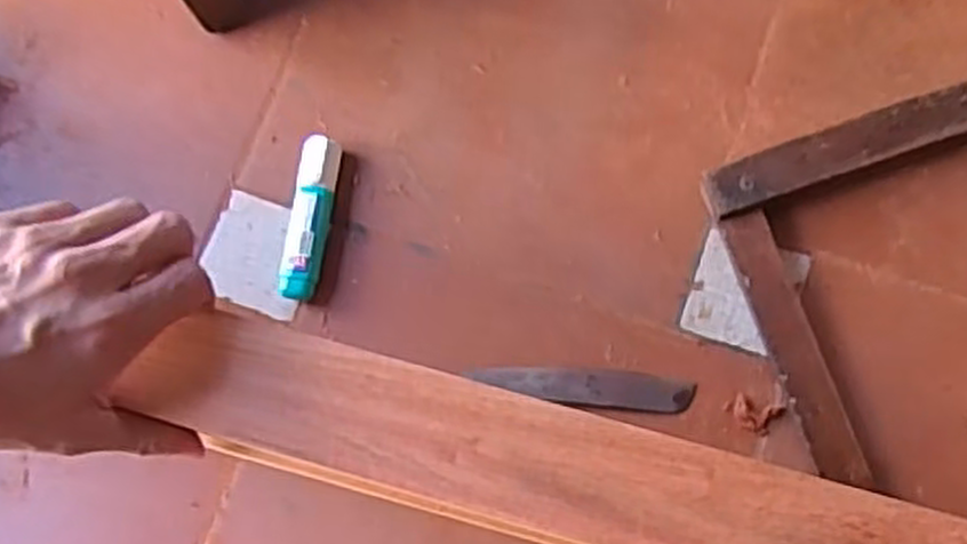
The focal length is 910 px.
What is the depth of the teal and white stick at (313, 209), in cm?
58.5
